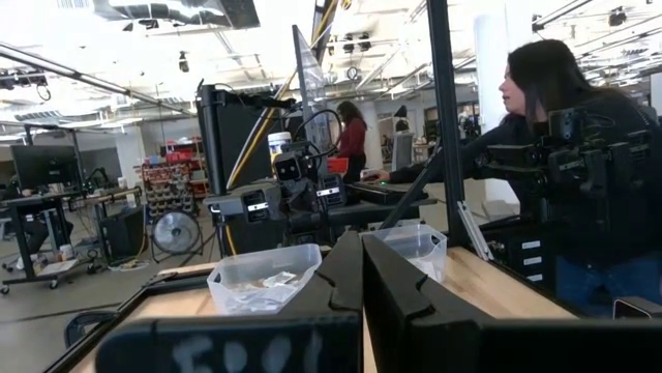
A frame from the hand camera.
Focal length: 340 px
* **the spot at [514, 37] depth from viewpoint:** 2.929 metres
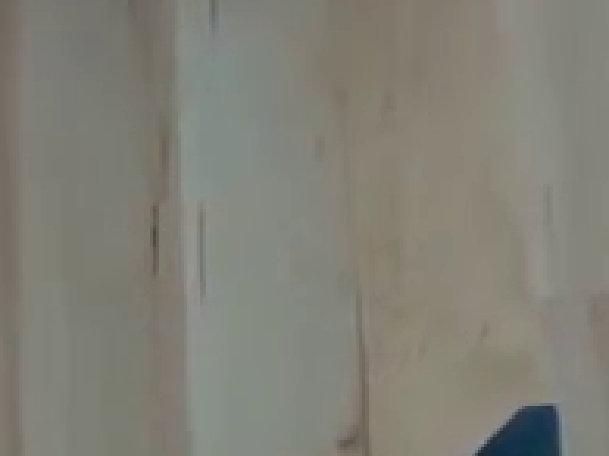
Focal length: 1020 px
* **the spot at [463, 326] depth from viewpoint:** 0.261 metres
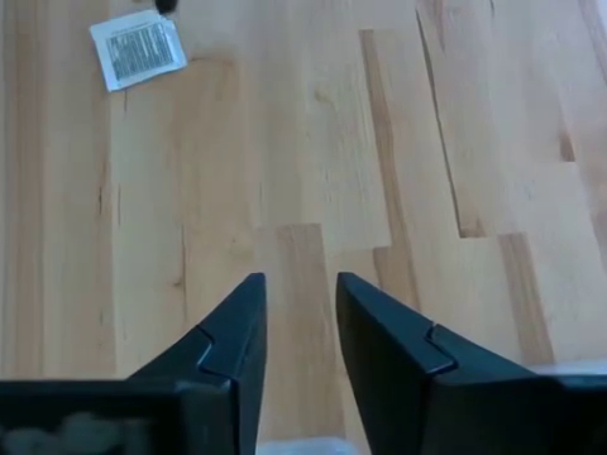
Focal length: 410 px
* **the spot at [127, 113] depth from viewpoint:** 0.271 metres
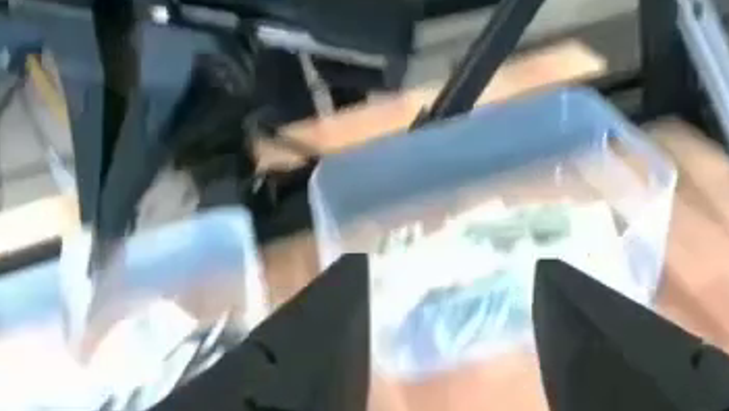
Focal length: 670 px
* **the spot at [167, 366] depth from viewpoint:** 0.404 metres
